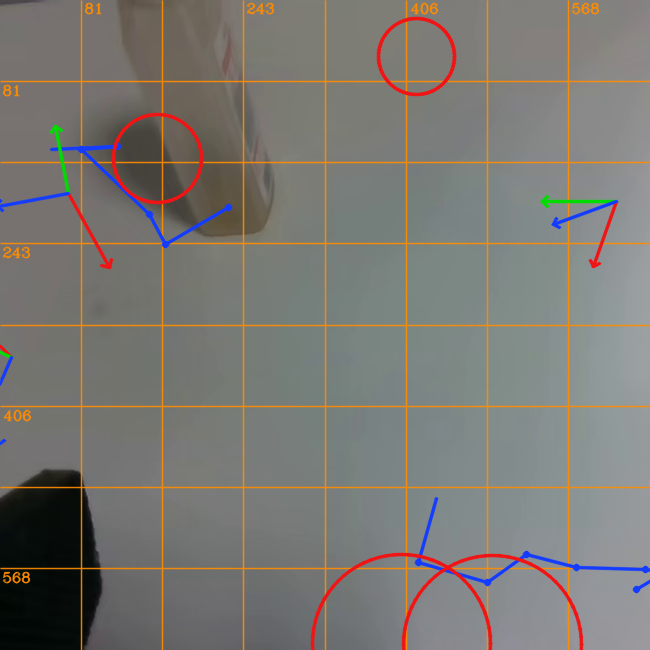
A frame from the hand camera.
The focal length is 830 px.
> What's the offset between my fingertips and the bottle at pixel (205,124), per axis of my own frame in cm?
Go 11.7 centimetres left, 0.9 centimetres up and 35.2 centimetres forward.
